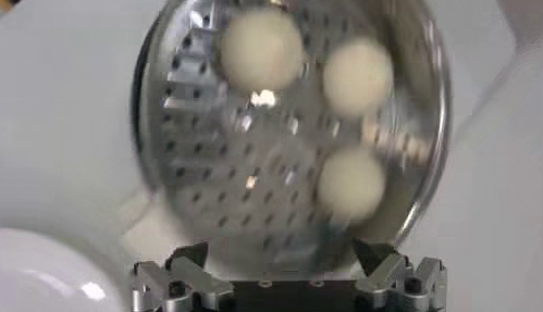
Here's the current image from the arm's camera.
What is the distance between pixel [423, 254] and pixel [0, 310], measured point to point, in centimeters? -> about 56.9 cm
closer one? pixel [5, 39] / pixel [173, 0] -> pixel [173, 0]
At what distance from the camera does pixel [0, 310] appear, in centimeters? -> about 38.6 cm
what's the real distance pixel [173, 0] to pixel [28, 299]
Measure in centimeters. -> about 36.7 cm
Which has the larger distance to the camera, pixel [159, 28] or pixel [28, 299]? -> pixel [28, 299]
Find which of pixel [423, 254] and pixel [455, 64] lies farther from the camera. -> pixel [455, 64]
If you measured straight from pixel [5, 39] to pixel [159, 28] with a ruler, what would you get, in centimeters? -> about 22.2 cm
